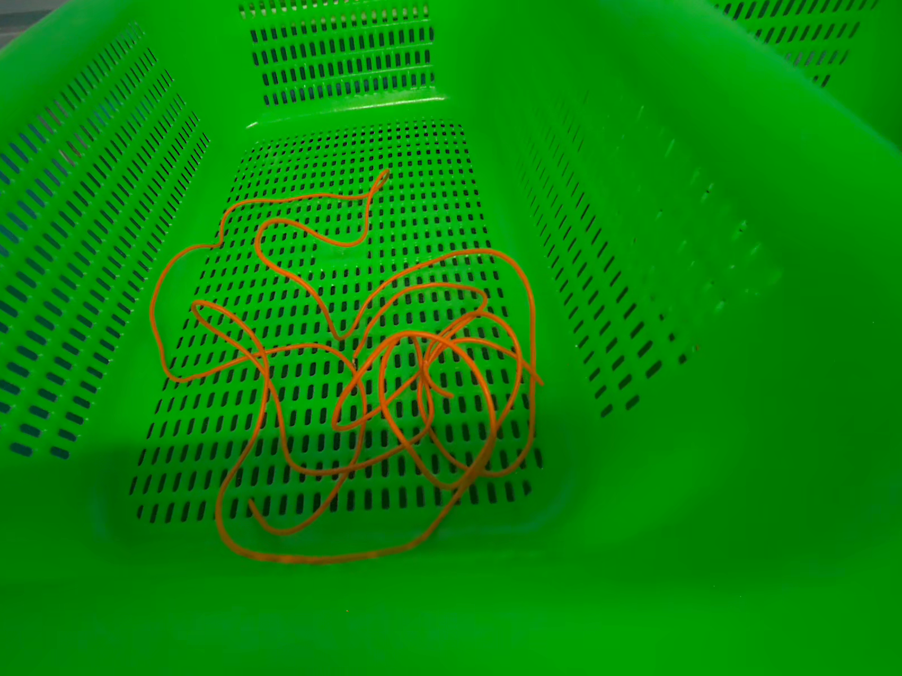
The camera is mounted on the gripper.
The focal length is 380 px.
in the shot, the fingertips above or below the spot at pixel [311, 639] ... Above.
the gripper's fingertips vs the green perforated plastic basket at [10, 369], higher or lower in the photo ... Lower.
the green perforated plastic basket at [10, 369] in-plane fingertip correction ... 6in to the left, then 1in up.
